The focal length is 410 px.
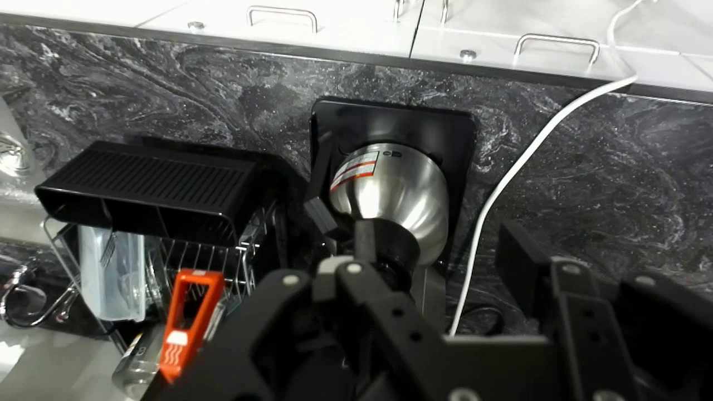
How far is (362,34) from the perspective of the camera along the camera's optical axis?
63.4 centimetres

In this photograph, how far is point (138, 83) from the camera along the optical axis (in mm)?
576

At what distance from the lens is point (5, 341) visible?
769mm

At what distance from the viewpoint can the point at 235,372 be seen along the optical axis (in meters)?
0.08

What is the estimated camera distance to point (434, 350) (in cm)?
8.2

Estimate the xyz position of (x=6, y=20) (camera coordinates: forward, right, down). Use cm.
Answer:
(56.5, -48.7, -25.0)

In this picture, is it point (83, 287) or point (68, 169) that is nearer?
point (68, 169)

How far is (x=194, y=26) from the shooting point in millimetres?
614

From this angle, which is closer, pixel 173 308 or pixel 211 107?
pixel 173 308

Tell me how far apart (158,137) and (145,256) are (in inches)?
7.18

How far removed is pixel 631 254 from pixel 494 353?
0.65 m

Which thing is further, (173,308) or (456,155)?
(456,155)

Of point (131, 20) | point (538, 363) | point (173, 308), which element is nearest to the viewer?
point (538, 363)

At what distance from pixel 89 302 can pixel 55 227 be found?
113 millimetres

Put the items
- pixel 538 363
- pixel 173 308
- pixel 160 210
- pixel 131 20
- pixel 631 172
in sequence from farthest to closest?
pixel 131 20, pixel 631 172, pixel 160 210, pixel 173 308, pixel 538 363

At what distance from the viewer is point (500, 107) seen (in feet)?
1.68

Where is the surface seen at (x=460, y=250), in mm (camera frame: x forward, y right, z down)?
(665, 164, 79)

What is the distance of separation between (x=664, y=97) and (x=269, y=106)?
1.600 ft

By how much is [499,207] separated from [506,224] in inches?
18.43

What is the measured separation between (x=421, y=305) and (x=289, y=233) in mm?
258

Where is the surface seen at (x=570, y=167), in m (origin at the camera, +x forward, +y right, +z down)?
(0.546, 0.280, -0.045)

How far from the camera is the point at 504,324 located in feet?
2.51

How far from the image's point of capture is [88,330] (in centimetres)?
78.6
